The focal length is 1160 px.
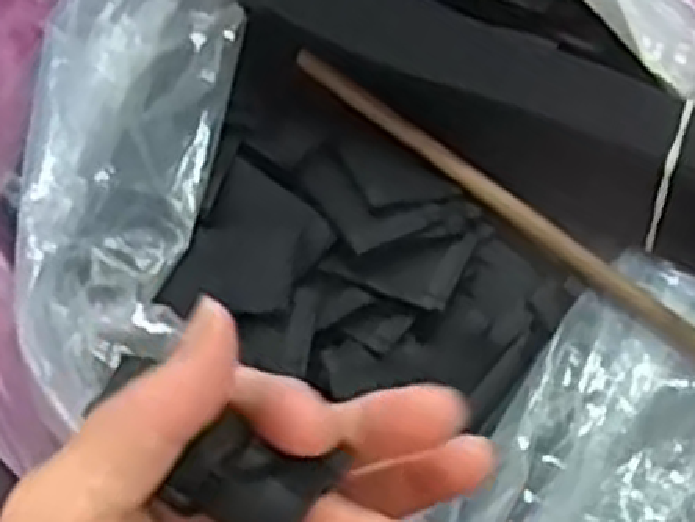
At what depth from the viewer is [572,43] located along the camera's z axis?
2.015 ft

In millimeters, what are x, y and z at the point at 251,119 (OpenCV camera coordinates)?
(-50, -74, 643)

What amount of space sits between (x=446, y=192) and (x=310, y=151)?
75 mm

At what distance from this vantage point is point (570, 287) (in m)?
0.585

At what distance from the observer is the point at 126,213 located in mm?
564

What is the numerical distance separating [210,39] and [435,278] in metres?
0.169

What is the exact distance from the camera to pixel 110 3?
59.6 cm

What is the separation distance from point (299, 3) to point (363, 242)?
0.119 metres

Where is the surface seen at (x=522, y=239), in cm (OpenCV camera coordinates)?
(9.0, -1.2, 59.6)

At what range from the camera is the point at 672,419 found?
1.816ft

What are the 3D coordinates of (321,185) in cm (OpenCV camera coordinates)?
(-1.2, -3.8, 60.6)

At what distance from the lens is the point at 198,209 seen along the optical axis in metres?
0.602

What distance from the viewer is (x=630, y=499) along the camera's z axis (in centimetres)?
54.2

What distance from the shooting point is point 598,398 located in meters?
0.554

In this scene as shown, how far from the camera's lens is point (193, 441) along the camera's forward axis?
0.275 meters
